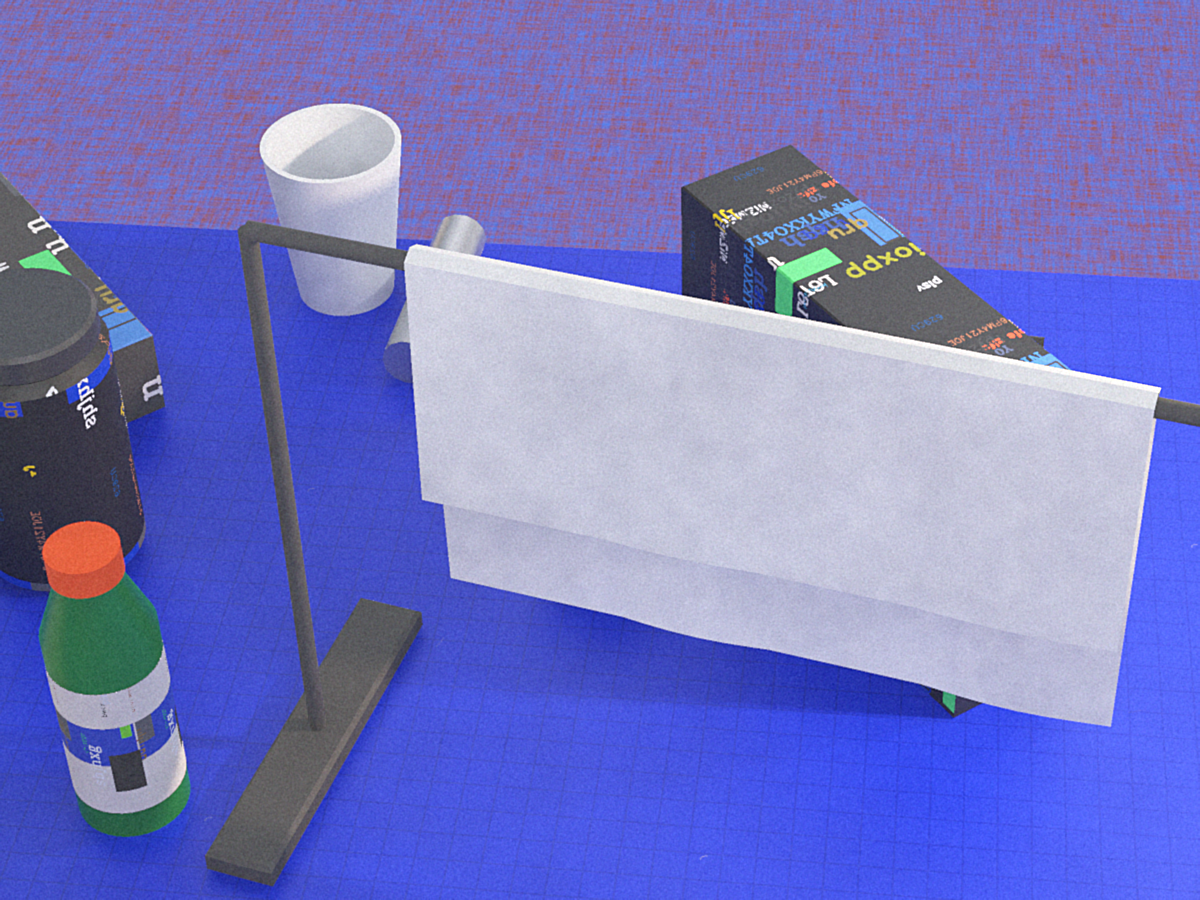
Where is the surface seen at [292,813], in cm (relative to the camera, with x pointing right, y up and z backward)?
(-12.8, -15.1, -106.6)

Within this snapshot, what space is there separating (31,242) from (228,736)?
0.333 m

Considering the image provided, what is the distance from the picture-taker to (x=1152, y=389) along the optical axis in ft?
2.765

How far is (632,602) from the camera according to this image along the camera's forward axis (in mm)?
1003

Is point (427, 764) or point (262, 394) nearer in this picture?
point (262, 394)

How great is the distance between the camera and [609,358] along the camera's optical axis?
904mm

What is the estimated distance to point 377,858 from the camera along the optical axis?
3.485 ft

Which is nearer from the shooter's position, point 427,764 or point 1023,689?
point 1023,689

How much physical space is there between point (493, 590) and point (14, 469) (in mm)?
222

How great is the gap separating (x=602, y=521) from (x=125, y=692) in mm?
214

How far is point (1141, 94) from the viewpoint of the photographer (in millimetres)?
2782

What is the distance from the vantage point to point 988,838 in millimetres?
1062

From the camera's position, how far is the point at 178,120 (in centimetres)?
279.3

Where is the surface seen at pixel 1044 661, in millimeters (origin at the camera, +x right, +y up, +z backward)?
(164, -78, -946)

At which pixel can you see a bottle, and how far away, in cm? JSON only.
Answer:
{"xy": [110, 686], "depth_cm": 101.7}

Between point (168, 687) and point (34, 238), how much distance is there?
0.360m

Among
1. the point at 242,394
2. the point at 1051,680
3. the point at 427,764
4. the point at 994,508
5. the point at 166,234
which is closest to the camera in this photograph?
the point at 994,508

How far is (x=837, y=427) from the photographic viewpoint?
0.888 meters
